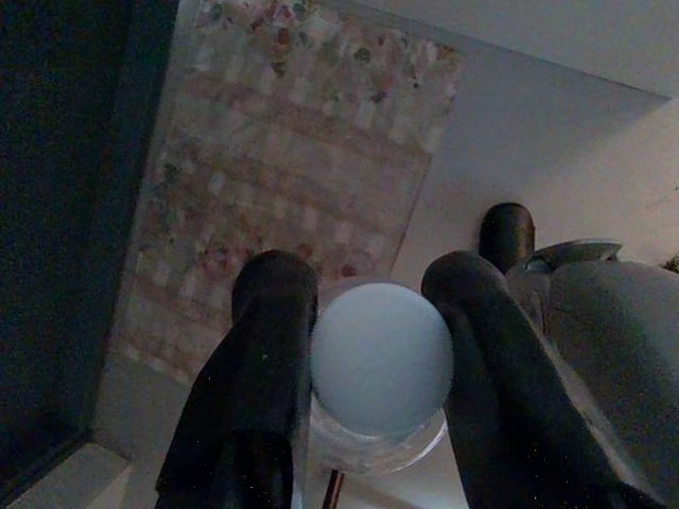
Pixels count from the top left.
Q: Depth reading at the patterned mat at (266, 191), in mm?
A: 653
Q: Depth reading at the pale round lid at (381, 355), in mm?
A: 80
Q: Depth reading at point (226, 233), in mm?
A: 678
Q: Depth reading at point (145, 379), in mm?
A: 762
Q: Depth reading at point (59, 490), in mm?
A: 712
Q: Depth reading at point (288, 134), in mm?
A: 630
Q: Tell me the distance between the camera and point (350, 407). Measure in mm.
A: 78
